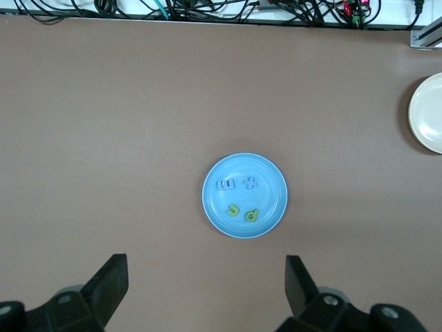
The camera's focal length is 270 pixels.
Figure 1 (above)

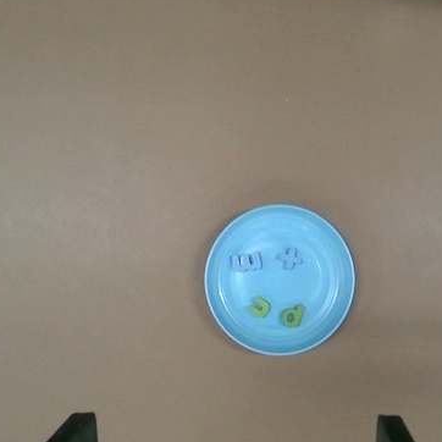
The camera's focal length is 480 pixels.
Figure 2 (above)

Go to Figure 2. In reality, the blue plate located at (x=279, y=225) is 20 cm wide.
